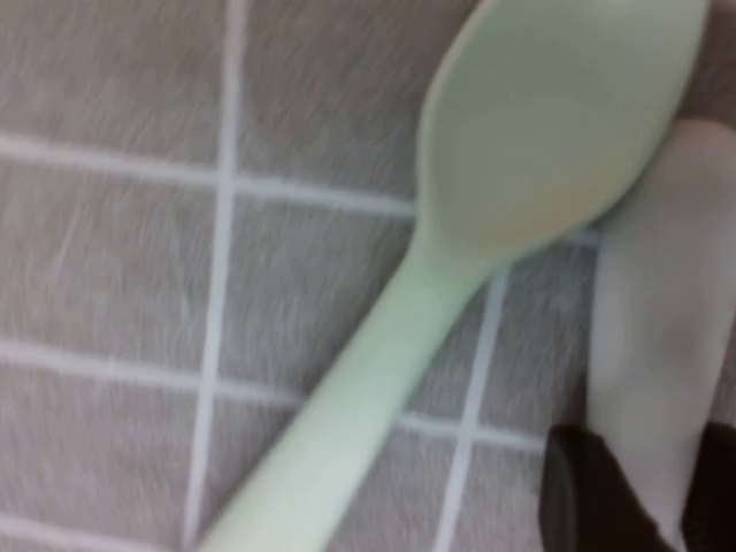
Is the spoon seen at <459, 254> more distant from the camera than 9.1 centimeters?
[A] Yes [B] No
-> A
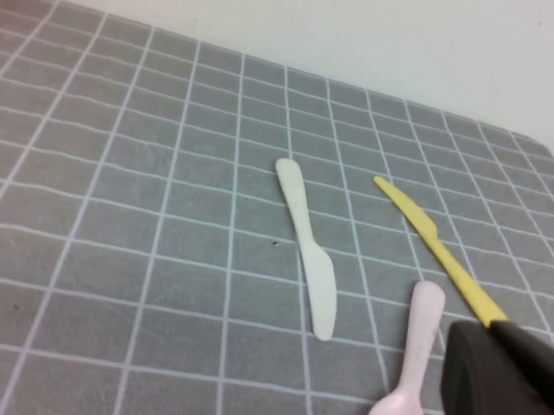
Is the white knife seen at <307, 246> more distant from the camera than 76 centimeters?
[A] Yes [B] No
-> B
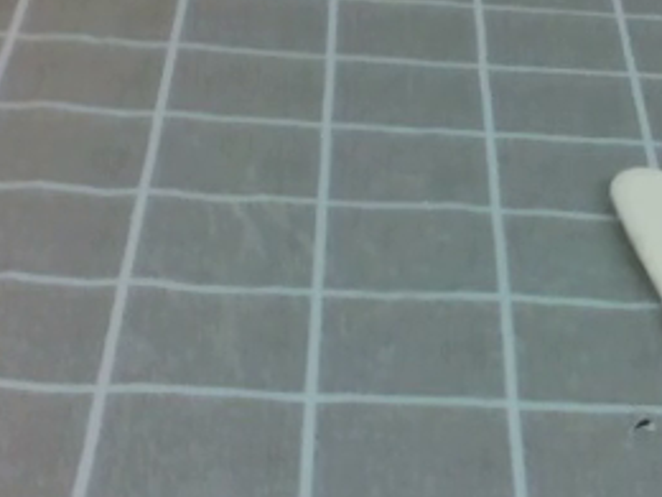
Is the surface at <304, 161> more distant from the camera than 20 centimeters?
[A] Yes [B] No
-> A
